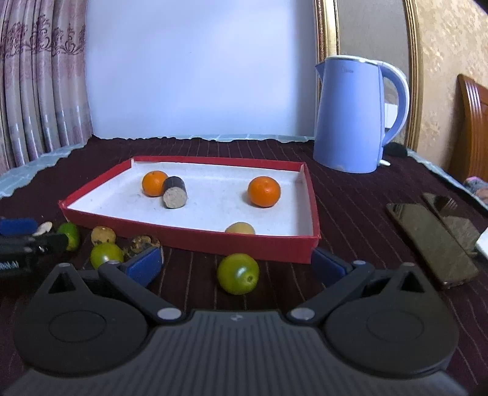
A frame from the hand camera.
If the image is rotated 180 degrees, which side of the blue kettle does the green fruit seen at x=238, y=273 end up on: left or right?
right
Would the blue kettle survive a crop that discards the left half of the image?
yes
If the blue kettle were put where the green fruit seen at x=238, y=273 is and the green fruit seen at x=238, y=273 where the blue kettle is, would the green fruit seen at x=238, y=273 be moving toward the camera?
no
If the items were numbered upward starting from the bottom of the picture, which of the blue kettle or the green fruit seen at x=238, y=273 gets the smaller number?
the green fruit
